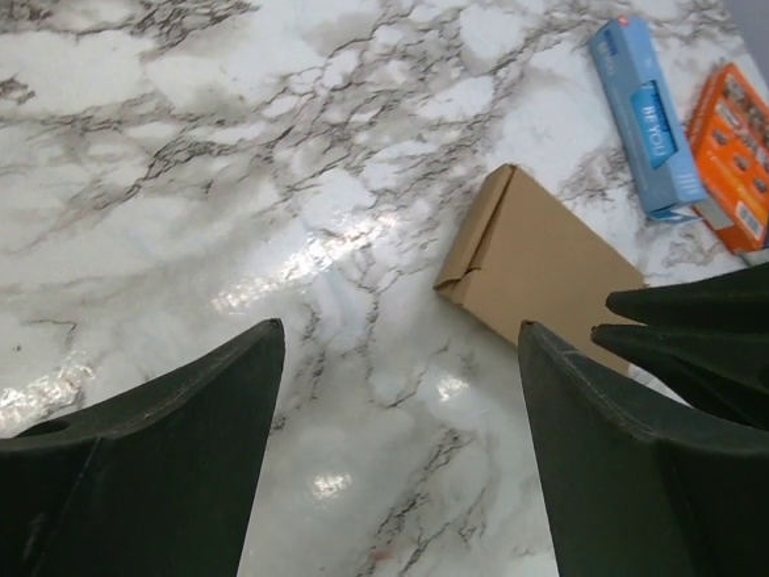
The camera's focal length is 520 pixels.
Measured at the fingertips, my distance to the box at [525, 260] is 6 in.
